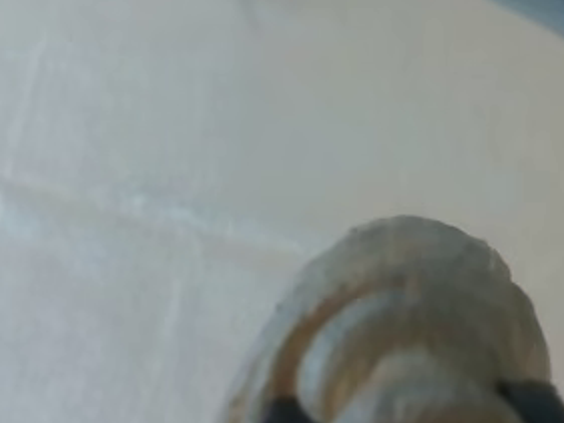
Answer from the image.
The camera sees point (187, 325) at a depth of 43.2cm.
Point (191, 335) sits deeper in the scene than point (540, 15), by 18.8cm.
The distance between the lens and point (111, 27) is 51.7cm.
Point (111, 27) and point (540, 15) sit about 30.4cm from each other.
